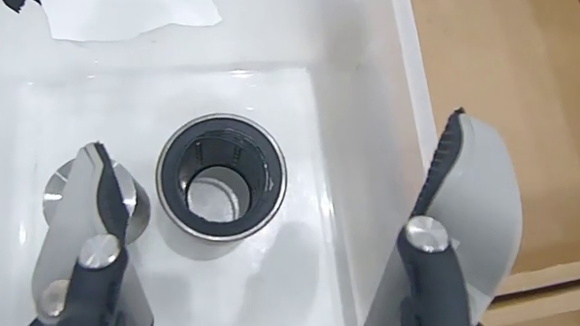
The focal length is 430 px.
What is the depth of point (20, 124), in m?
0.231
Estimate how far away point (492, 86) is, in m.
0.276
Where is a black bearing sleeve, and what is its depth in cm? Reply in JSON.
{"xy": [263, 175], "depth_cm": 17.4}
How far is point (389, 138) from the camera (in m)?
0.180
